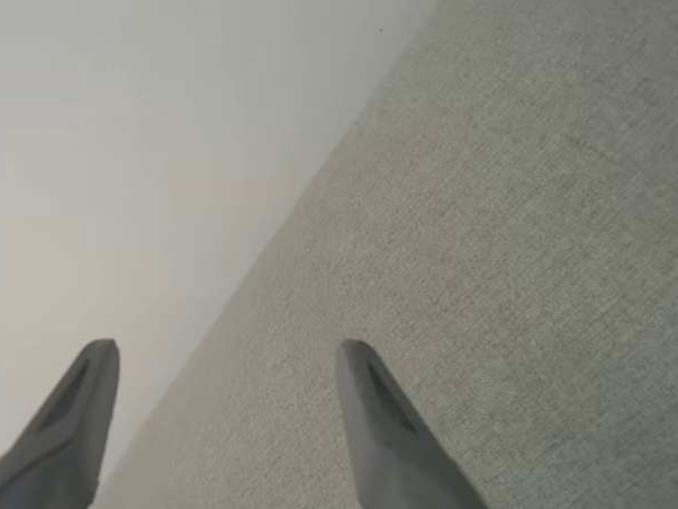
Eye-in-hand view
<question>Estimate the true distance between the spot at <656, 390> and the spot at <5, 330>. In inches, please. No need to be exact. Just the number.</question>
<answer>26</answer>
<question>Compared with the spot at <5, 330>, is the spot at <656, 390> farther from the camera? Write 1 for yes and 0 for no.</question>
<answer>0</answer>
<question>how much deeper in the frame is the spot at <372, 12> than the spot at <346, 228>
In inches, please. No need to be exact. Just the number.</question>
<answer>9</answer>
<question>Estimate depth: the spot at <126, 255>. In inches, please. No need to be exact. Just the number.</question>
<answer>24</answer>
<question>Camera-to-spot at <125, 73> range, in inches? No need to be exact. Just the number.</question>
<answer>20</answer>
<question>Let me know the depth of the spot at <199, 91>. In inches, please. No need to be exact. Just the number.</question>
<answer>21</answer>
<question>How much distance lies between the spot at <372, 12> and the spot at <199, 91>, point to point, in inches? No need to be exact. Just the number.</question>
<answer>7</answer>
